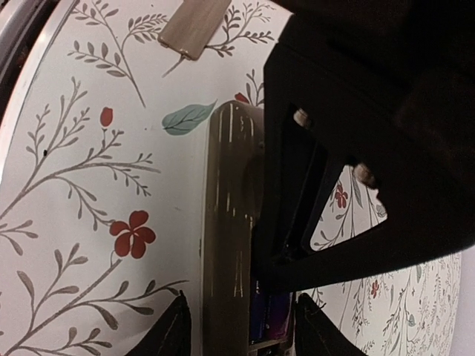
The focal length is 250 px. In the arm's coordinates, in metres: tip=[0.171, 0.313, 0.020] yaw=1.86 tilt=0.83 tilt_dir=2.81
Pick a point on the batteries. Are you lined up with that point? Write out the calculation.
Batteries: at (269, 315)
Spot straight below the gripper: (242, 305)
Offset right in the image ≈ 0.008 m
Offset up in the image ≈ -0.004 m
Image right, in the arm's axes = (cos(yaw), sin(yaw)) = (cos(1.86), sin(1.86)) = (-0.285, 0.958)
Image up, in the arm's axes = (-sin(yaw), cos(yaw)) = (-0.958, -0.285)
Move = offset right × image right + offset up × image up = 0.008 × (-0.285, 0.958) + (-0.004) × (-0.958, -0.285) = (0.002, 0.009) m
New position = tip + move = (0.171, 0.313) + (0.002, 0.009) = (0.173, 0.322) m
Distance to move = √(0.002² + 0.009²) = 0.009 m
Lined up (within 0.02 m)? 0.009 < 0.02, so yes
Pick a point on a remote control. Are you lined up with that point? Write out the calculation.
Remote control: at (231, 208)
Spot straight below the gripper: (242, 305)
Offset right in the image ≈ -0.006 m
Offset up in the image ≈ 0.039 m
Image right, in the arm's axes = (cos(yaw), sin(yaw)) = (cos(1.86), sin(1.86)) = (-0.285, 0.958)
Image up, in the arm's axes = (-sin(yaw), cos(yaw)) = (-0.958, -0.285)
Move = offset right × image right + offset up × image up = -0.006 × (-0.285, 0.958) + 0.039 × (-0.958, -0.285) = (-0.036, -0.017) m
New position = tip + move = (0.171, 0.313) + (-0.036, -0.017) = (0.135, 0.296) m
Distance to move = √((-0.036)² + (-0.017)²) = 0.040 m
Lined up (within 0.02 m)? 0.040 ≥ 0.02, so no
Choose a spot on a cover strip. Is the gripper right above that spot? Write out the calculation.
Cover strip: at (194, 25)
Spot straight below the gripper: (242, 305)
Offset right in the image ≈ -0.019 m
Offset up in the image ≈ 0.138 m
Image right, in the arm's axes = (cos(yaw), sin(yaw)) = (cos(1.86), sin(1.86)) = (-0.285, 0.958)
Image up, in the arm's axes = (-sin(yaw), cos(yaw)) = (-0.958, -0.285)
Move = offset right × image right + offset up × image up = -0.019 × (-0.285, 0.958) + 0.138 × (-0.958, -0.285) = (-0.127, -0.058) m
New position = tip + move = (0.171, 0.313) + (-0.127, -0.058) = (0.044, 0.255) m
Distance to move = √((-0.127)² + (-0.058)²) = 0.140 m
Lined up (within 0.02 m)? 0.140 ≥ 0.02, so no
